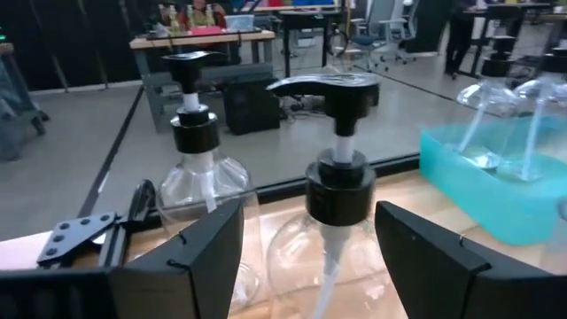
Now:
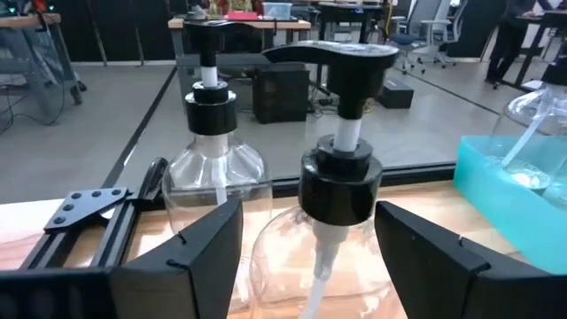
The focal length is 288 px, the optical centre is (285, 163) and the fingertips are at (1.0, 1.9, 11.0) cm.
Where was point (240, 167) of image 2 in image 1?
[226, 179]
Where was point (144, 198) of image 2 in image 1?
[134, 220]
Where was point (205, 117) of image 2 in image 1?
[192, 138]
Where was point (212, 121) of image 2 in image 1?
[197, 141]
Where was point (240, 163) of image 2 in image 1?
[226, 175]
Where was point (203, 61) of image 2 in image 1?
[183, 89]
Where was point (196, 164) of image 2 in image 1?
[186, 180]
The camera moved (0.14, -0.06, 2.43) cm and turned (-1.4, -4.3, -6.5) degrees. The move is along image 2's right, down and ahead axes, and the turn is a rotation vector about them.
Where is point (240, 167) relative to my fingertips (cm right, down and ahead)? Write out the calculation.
In image 1: (226, 179)
Lens distortion: small
Without the rotation = (226, 179) rotated by (1.4, 4.3, 6.5) degrees = (247, 166)
Disparity in x = 247 - 240 = 7 px, too small to triangulate
Depth by eye: about 19.1 cm
Right of the camera = (x - centre x) * depth / focal length = (240 - 285) * 19.1 / 288 = -3.0 cm
Down from the camera = (y - centre y) * depth / focal length = (167 - 163) * 19.1 / 288 = 0.3 cm
From the fingertips = (right, down, depth) - fingertips = (-3.0, 0.3, 19.1) - (1.0, 1.9, 11.0) = (-4.0, -1.6, 8.1) cm
Would the fingertips close on that exact spot? no
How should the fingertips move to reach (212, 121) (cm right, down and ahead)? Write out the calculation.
In image 1: (197, 141)
Lens distortion: small
Without the rotation = (197, 141) rotated by (1.4, 4.3, 6.5) degrees = (223, 126)
Disparity in x = 223 - 212 = 11 px
Pixels from centre = 223 - 285 = -62 px
Depth = (focal length * move right - pixels from centre * move ahead) / disparity = (288 * 0.14 - (-62) * 2.43) / 11 = (40.32 - (-150.66)) / 11 = 190.98 / 11 = 17.4 cm
Right of the camera = (x - centre x) * depth / focal length = (212 - 285) * 17.4 / 288 = -4.4 cm
Down from the camera = (y - centre y) * depth / focal length = (121 - 163) * 17.4 / 288 = -2.5 cm
From the fingertips = (right, down, depth) - fingertips = (-4.4, -2.5, 17.4) - (1.0, 1.9, 11.0) = (-5.4, -4.4, 6.4) cm
Would the fingertips close on that exact spot? no
